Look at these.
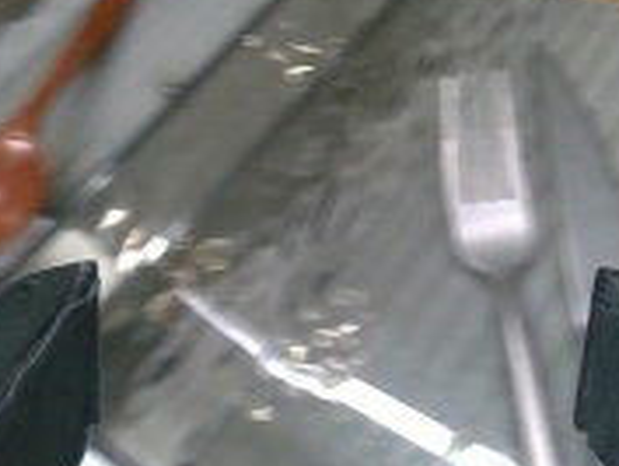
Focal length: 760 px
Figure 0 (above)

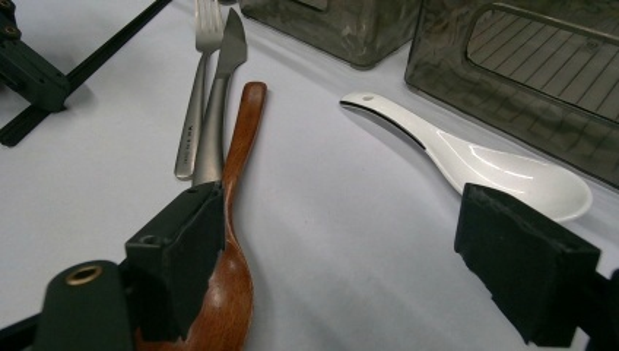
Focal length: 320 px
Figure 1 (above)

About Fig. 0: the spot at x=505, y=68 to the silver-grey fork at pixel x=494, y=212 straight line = 0.065 meters
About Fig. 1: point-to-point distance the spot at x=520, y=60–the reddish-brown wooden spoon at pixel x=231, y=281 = 0.205 meters
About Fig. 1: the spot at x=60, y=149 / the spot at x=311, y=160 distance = 0.154 meters
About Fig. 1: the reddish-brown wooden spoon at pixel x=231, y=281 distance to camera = 0.122 meters
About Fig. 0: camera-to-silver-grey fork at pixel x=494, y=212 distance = 0.243 meters
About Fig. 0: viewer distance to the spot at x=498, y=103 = 0.270 meters
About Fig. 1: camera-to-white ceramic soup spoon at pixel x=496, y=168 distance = 0.149 meters
